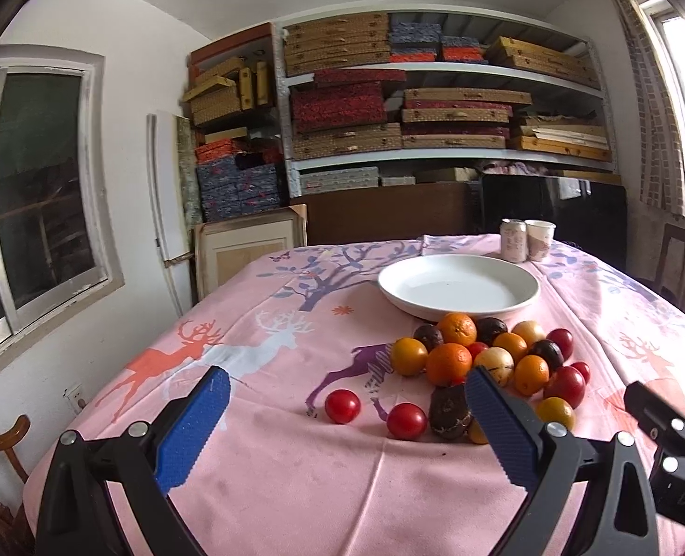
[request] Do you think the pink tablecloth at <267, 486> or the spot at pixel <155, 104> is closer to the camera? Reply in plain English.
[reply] The pink tablecloth at <267, 486> is nearer the lens.
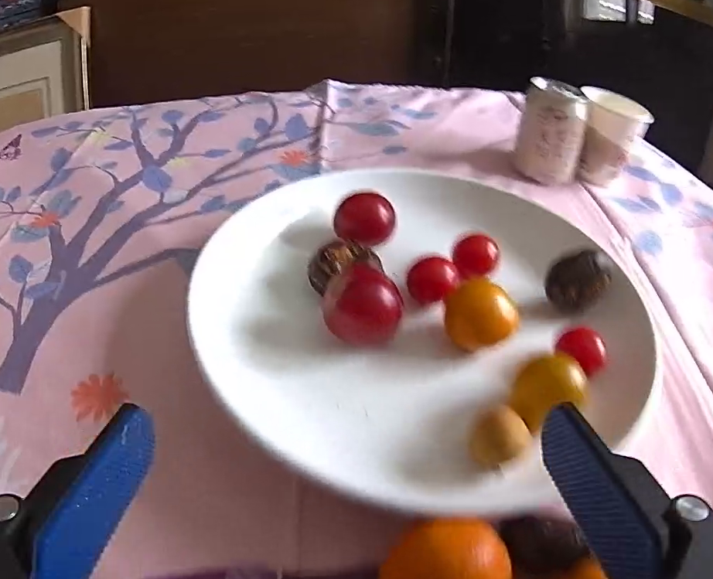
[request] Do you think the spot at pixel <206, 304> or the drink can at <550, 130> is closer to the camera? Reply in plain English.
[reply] The spot at pixel <206, 304> is nearer the lens.
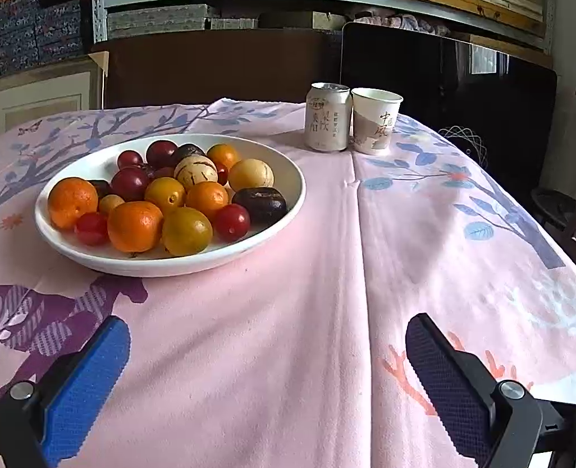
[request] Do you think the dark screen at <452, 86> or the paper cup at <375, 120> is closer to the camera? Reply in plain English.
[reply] The paper cup is nearer the lens.
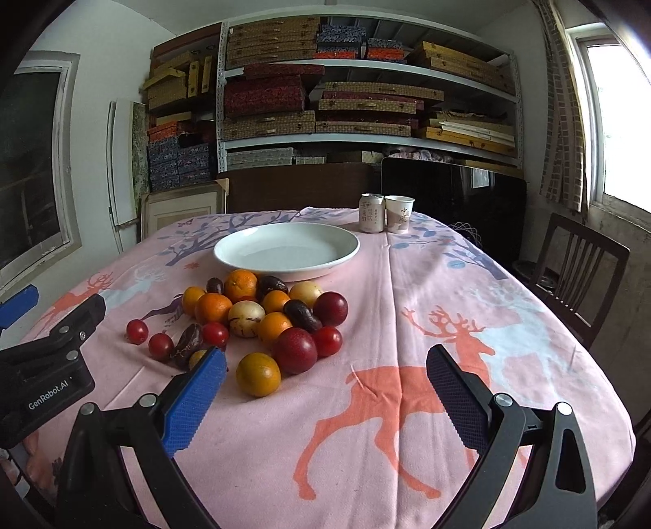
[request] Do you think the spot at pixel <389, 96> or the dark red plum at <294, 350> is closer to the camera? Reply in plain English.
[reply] The dark red plum at <294, 350> is nearer the lens.
